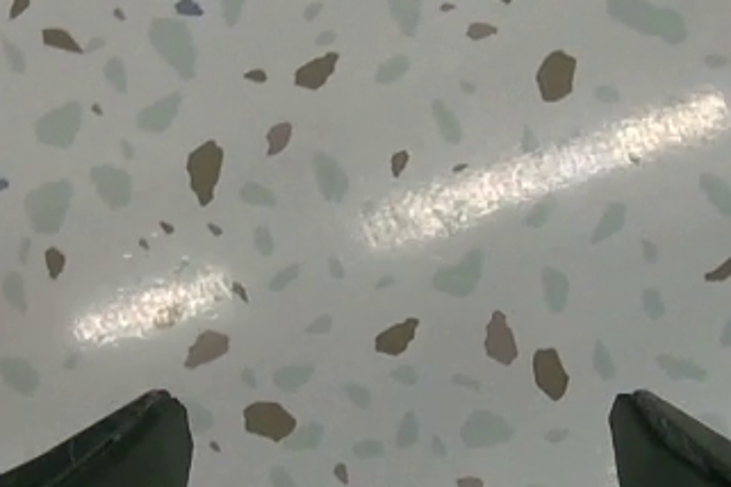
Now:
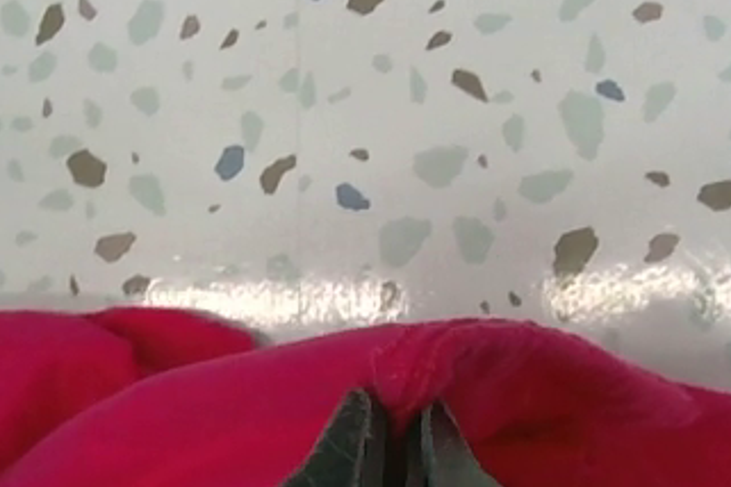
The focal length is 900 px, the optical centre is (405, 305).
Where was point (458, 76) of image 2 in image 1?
[48, 35]
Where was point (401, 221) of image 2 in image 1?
[39, 190]
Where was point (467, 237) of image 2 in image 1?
[107, 186]
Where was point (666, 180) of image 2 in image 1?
[263, 76]
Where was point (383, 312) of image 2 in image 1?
[54, 279]
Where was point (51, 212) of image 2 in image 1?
out of view
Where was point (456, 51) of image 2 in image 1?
[38, 12]
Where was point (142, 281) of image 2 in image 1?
out of view
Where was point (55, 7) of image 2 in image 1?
out of view
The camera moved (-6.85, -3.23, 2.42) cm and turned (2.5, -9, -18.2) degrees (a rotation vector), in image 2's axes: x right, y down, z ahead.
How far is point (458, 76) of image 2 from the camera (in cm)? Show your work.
Match in image 1: (48, 35)
Lens distortion: small
With the camera's turn undone = (48, 35) rotated by (-2.5, 9, 18.2) degrees = (294, 16)
Disparity in x = 294 - 458 = -164 px
Pixels from centre = 294 - 405 = -111 px
Depth = (focal length * move right - pixels from centre * move ahead) / disparity = (900 * (-6.85) - (-111) * 2.42) / (-164) = (-6165 - (-268.62)) / (-164) = -5896.38 / (-164) = 36.0 cm
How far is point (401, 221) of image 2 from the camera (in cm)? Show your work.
Match in image 1: (39, 190)
Lens distortion: small
With the camera's turn undone = (39, 190) rotated by (-2.5, 9, 18.2) degrees = (239, 152)
Disparity in x = 239 - 401 = -162 px
Pixels from centre = 239 - 405 = -166 px
Depth = (focal length * move right - pixels from centre * move ahead) / disparity = (900 * (-6.85) - (-166) * 2.42) / (-162) = (-6165 - (-401.72)) / (-162) = -5763.28 / (-162) = 35.6 cm
